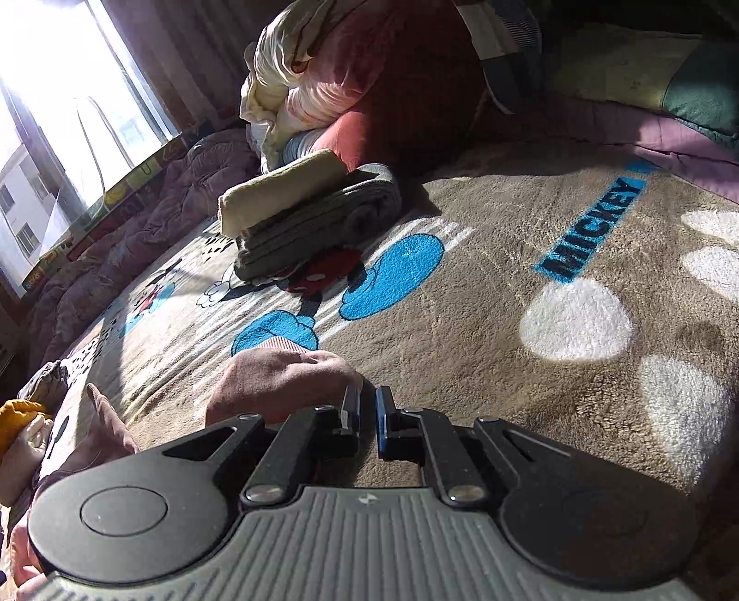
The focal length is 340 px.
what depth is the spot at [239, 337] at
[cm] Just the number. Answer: 33.2
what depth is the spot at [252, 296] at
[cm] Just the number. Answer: 40.6
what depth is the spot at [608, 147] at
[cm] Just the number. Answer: 29.2
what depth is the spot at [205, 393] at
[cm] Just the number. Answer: 29.0
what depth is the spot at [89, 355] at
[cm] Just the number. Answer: 70.4
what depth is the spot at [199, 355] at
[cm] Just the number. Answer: 35.6
